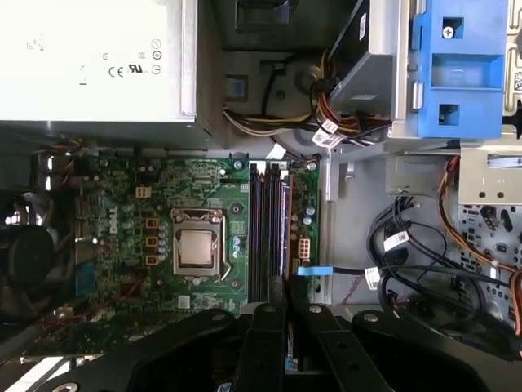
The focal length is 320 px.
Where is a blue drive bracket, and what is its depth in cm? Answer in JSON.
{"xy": [459, 38], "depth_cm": 16.2}
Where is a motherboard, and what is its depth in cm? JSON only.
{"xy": [173, 226], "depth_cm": 31.8}
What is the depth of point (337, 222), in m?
0.337
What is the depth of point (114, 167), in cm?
31.7
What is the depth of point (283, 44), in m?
0.300
